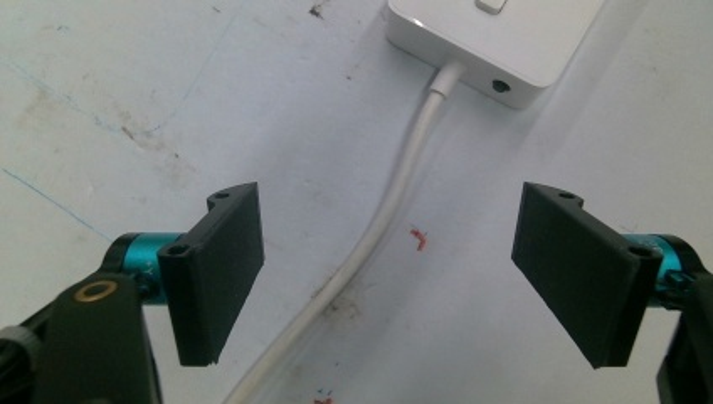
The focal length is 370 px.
Please estimate how far the surface at (688, 174) lies from the surface at (611, 152). Reply in plain English. -> My estimate is 3.7cm.
How far from the surface at (335, 76) is the surface at (17, 98)? Reply in plain English. -> About 19.3cm.
The surface at (211, 219) to the surface at (110, 281), how far? Reply in plain English. -> Best guess: 2.4cm.
